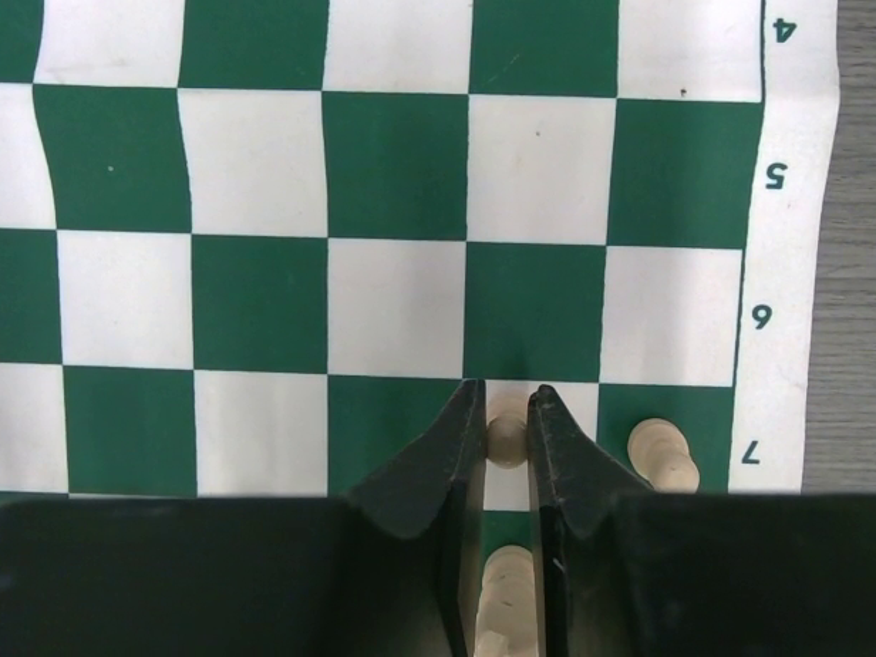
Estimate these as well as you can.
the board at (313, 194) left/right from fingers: Left by 5.0cm.
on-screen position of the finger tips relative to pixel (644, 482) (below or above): Above.
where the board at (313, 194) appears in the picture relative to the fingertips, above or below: Above.
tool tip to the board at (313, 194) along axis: 4.8cm.
